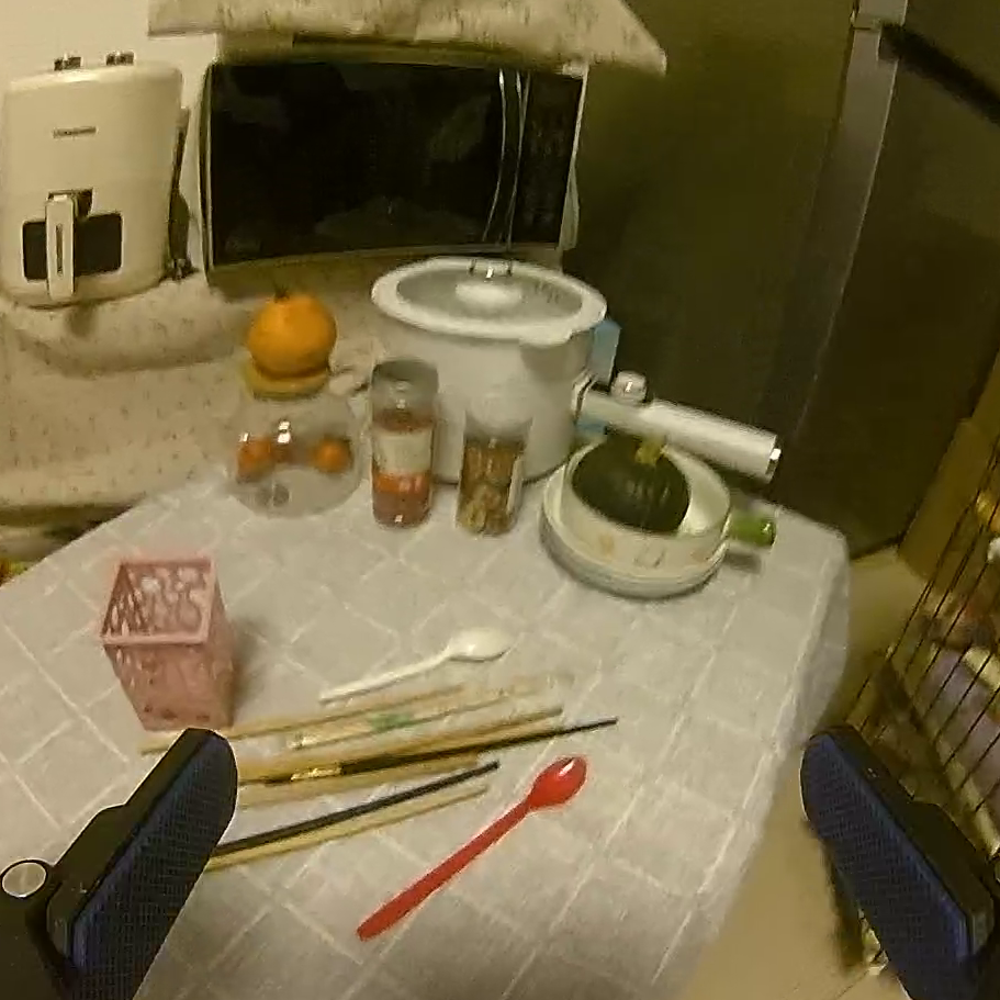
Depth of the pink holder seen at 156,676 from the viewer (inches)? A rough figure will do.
15 in.
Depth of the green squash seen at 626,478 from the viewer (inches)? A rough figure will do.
22 in.
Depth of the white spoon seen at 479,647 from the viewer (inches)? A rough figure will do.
20 in.
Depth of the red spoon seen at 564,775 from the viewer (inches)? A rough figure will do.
17 in.
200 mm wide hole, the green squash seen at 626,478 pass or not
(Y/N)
Y.
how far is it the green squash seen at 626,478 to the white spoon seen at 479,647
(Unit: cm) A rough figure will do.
18 cm.
